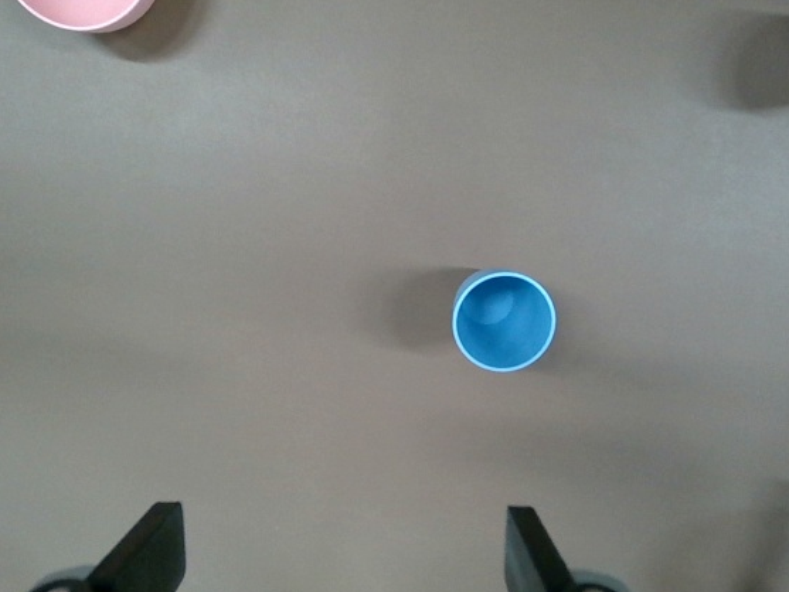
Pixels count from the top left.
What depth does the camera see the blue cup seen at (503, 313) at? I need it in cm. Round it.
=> 52
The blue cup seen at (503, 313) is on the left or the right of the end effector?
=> right
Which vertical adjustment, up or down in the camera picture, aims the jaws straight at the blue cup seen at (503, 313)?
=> up
